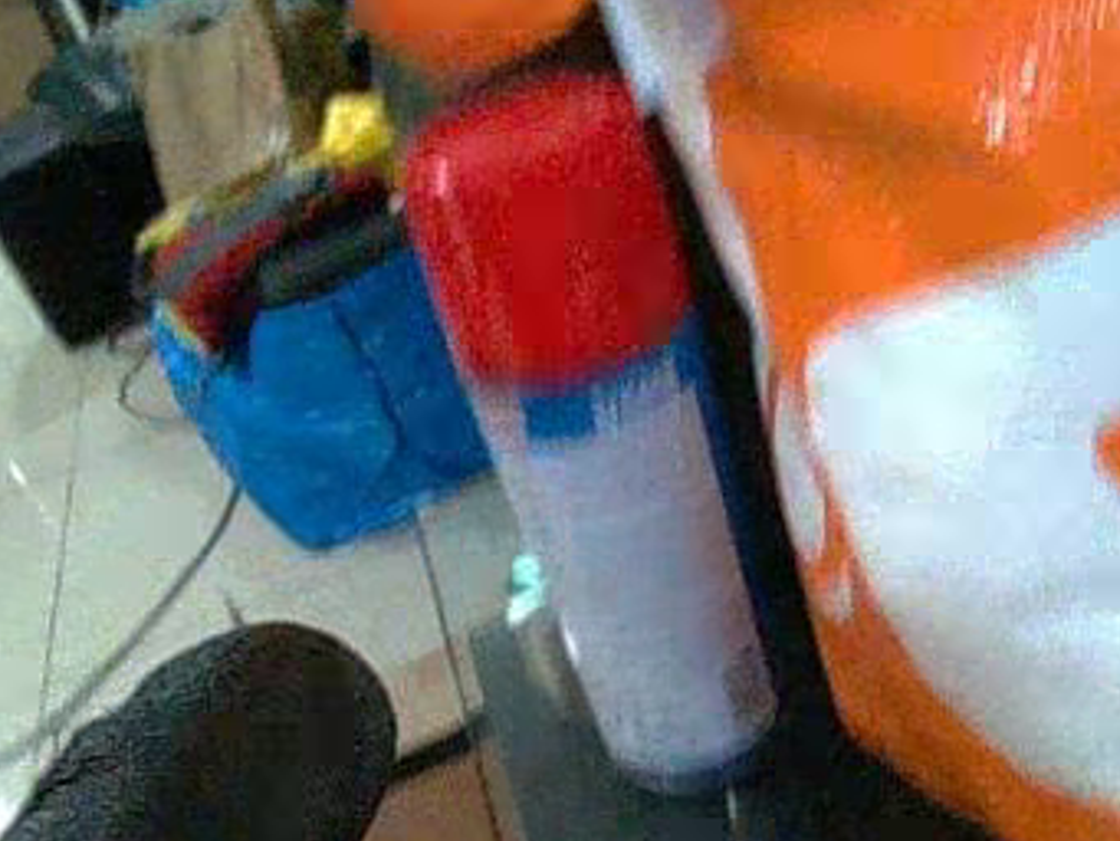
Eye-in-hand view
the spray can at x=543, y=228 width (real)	2.3 inches
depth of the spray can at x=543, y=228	11.7 inches
